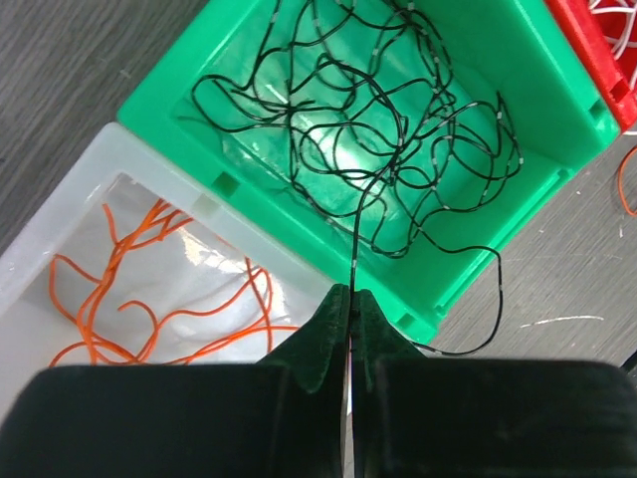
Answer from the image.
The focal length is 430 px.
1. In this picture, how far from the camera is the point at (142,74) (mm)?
190mm
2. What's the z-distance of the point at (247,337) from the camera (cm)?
24.4cm
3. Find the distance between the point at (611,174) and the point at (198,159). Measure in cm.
26.7cm
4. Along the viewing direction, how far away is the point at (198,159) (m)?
0.132m
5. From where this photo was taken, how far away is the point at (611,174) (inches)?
10.5in
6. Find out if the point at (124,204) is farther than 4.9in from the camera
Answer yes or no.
yes
